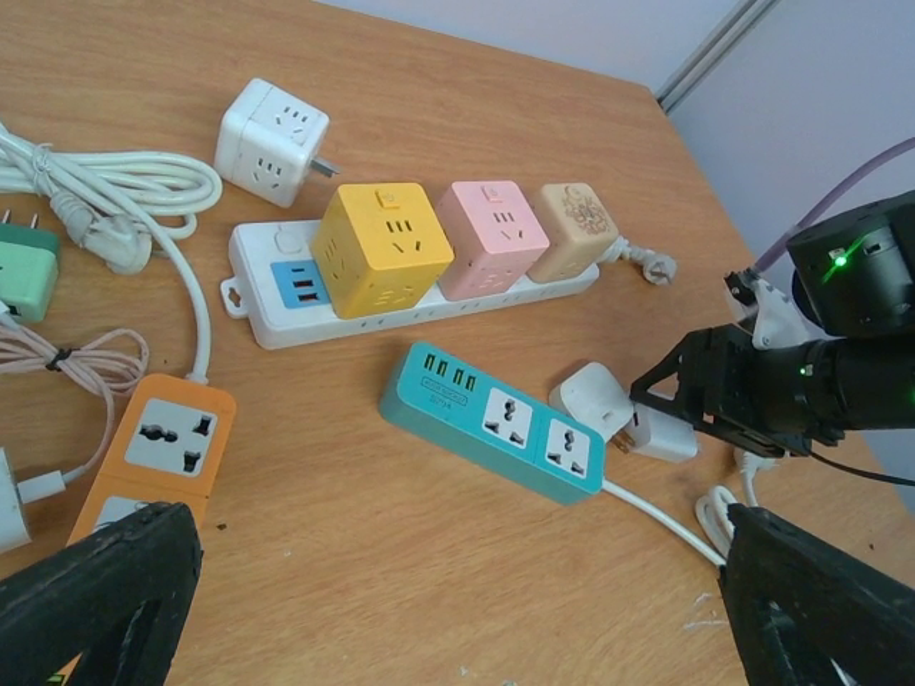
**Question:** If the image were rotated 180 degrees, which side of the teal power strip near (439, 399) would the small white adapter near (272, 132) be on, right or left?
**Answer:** right

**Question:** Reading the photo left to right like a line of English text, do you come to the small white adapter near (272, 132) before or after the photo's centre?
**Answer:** before

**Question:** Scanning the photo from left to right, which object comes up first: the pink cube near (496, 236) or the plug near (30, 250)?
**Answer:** the plug

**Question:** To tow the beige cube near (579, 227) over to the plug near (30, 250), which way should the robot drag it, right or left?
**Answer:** left

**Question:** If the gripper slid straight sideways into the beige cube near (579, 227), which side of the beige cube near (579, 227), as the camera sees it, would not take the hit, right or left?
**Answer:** right

